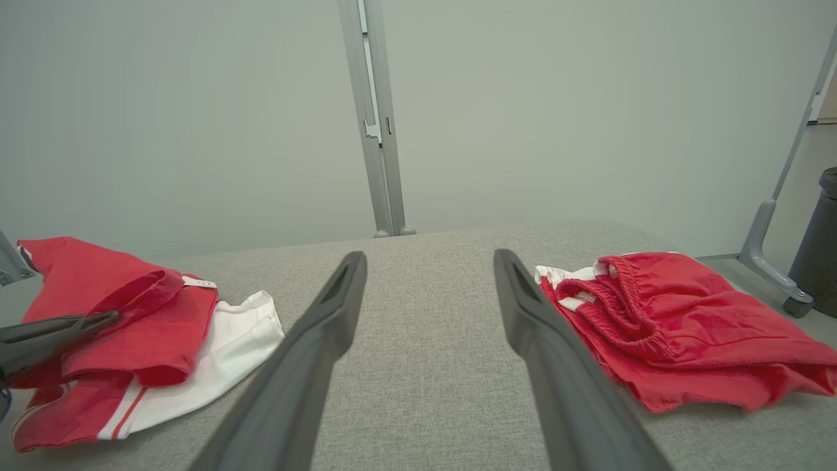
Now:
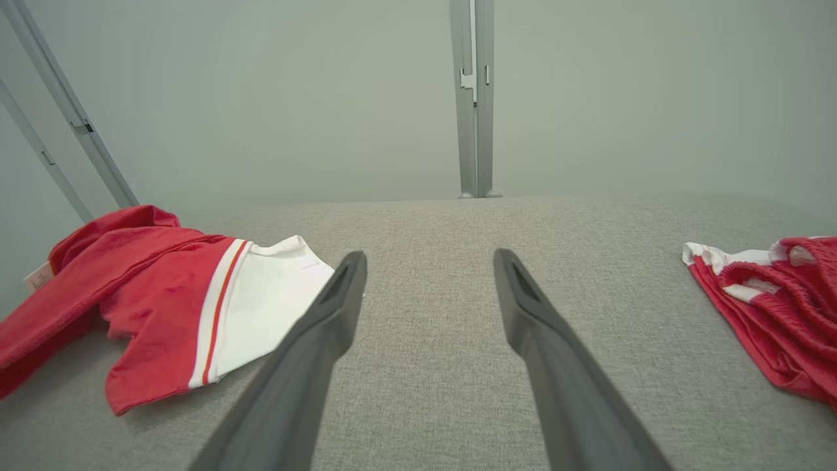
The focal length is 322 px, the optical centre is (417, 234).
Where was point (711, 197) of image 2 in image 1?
[568, 225]
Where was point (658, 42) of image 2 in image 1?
[527, 98]
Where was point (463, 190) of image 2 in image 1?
[378, 228]
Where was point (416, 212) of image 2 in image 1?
[319, 256]
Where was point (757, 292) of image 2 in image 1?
[581, 302]
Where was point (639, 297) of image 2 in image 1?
[496, 316]
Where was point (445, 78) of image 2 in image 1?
[350, 129]
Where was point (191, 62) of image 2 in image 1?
[87, 113]
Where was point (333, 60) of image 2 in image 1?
[241, 112]
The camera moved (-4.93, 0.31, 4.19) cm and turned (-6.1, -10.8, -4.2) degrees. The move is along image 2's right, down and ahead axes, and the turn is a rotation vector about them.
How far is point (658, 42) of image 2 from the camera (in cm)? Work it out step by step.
In image 1: (527, 98)
Lens distortion: too large to triangulate
Depth by eye ~ 55.5 cm
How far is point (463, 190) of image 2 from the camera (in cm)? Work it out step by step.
In image 1: (378, 228)
Lens distortion: small
Corrected for the turn = (378, 228) rotated by (6.1, 10.8, 4.2) degrees = (441, 193)
Parallax in x = 441 - 463 = -22 px
Pixels from centre = 441 - 417 = 24 px
Depth = (focal length * move right - pixels from centre * move ahead) / parallax = (322 * (-4.93) - 24 * 4.19) / (-22) = (-1587.46 - 100.56) / (-22) = -1688.02 / (-22) = 76.7 cm
